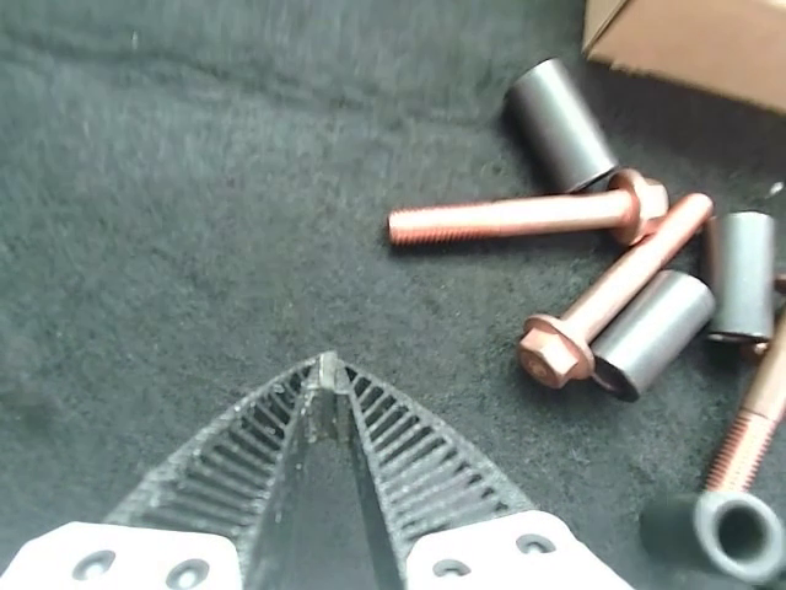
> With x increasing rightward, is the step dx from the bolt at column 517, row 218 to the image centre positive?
No
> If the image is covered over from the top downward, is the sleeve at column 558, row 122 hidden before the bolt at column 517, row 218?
Yes
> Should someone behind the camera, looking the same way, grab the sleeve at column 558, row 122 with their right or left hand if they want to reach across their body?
Left
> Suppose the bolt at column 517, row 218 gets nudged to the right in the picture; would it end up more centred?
No
